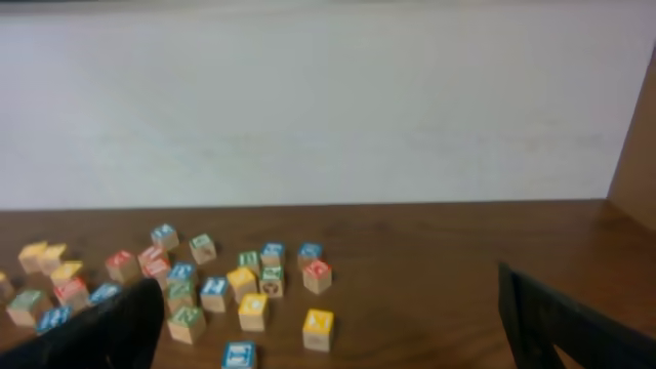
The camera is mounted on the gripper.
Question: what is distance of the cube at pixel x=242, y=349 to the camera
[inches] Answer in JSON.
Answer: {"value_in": 13.9}

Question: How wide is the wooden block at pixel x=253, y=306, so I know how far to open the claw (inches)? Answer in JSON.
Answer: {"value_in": 1.4}

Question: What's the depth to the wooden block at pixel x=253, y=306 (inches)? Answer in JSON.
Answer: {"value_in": 15.9}

